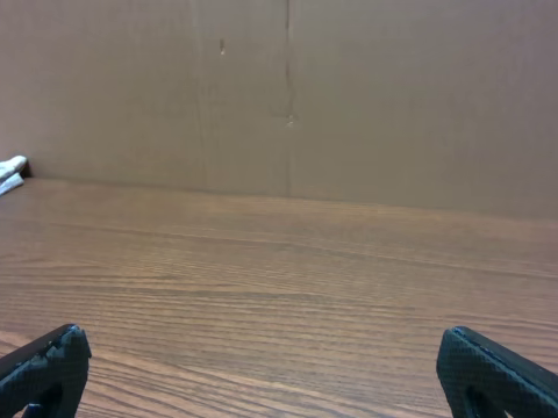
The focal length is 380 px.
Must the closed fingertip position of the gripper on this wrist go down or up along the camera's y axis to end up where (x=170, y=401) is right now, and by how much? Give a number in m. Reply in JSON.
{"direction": "down", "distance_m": 0.115}

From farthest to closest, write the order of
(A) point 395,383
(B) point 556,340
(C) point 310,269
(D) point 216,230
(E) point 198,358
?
(D) point 216,230 > (C) point 310,269 > (B) point 556,340 > (E) point 198,358 > (A) point 395,383

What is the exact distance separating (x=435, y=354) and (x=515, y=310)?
117 millimetres

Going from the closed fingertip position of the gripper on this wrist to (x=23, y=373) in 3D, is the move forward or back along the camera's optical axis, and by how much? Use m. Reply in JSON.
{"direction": "back", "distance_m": 0.026}

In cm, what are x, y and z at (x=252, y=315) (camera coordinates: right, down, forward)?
(-2.7, 10.8, 38.1)

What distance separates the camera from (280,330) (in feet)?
1.183

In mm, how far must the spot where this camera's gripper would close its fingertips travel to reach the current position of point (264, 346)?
263

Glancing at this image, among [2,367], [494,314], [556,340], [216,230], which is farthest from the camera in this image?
[216,230]

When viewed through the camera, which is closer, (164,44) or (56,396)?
(56,396)

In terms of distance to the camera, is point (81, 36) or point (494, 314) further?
point (81, 36)

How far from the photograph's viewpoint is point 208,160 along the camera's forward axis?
2.140 ft

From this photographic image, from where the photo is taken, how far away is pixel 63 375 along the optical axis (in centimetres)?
8.2

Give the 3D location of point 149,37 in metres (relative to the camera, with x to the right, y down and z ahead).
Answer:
(-0.202, -0.267, 0.576)

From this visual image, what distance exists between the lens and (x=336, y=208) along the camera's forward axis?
61.3 cm

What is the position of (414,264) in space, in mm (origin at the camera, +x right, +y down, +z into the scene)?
(164, 67, 464)

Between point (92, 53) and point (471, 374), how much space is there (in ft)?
2.278

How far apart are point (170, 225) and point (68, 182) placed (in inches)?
12.38

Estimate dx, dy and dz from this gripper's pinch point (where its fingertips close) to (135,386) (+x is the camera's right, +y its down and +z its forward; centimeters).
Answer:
(-11.3, 11.0, 20.6)

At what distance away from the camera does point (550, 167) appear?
0.556m

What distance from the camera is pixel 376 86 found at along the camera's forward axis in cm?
54.9

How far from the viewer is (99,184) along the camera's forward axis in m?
0.718

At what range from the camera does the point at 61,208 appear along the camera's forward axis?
61.6 cm

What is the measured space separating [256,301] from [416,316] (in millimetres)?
162

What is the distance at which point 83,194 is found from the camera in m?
0.669

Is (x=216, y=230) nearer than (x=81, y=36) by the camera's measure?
Yes

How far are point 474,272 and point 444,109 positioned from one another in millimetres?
237

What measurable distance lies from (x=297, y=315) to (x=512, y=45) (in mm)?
443
